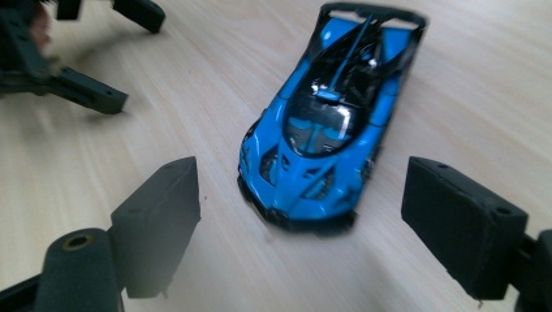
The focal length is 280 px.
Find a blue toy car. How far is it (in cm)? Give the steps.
Location: (313, 138)
Endpoints: (278, 93), (383, 133)
Apparent span = sqrt((383 - 278)^2 + (133 - 93)^2) = 112 px
Real span: about 6.0 cm
Depth = focal length * real span / apparent span = 280 * 6.0 / 112 = 15.0 cm
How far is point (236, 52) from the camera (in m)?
0.232
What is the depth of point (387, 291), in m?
0.127
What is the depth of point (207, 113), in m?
0.200
